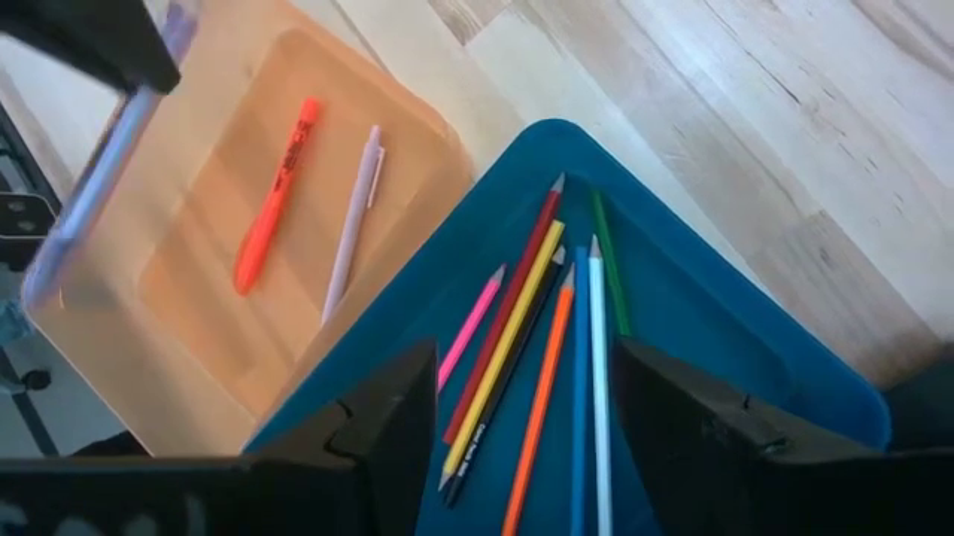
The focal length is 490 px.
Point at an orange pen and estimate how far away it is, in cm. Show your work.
Location: (257, 243)
Endpoints: (238, 291), (311, 99)
Span in pixels = √((311 − 238)² + (291 − 99)²) = 205 px
Physical span ≈ 14.0 cm
Distance from the camera = focal length × physical span / span in pixels = 490 × 14.0 / 205 = 33.5 cm
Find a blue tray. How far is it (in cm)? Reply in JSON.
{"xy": [707, 317], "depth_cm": 25.3}
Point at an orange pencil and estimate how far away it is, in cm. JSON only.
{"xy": [564, 302], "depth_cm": 26.5}
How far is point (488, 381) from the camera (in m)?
0.28
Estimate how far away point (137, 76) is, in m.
0.18
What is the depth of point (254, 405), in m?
0.34
